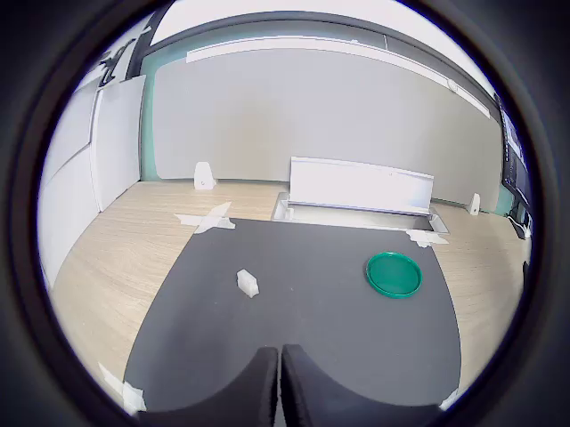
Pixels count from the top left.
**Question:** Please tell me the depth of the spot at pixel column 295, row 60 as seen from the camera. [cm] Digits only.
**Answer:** 37.2

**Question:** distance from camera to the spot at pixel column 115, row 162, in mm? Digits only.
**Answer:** 454

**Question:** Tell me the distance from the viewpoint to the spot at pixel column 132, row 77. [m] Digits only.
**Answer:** 0.418

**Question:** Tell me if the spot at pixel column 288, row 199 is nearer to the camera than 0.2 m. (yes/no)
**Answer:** no

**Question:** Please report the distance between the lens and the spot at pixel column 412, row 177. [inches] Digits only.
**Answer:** 17.8

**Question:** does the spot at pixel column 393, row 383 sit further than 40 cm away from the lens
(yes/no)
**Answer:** no

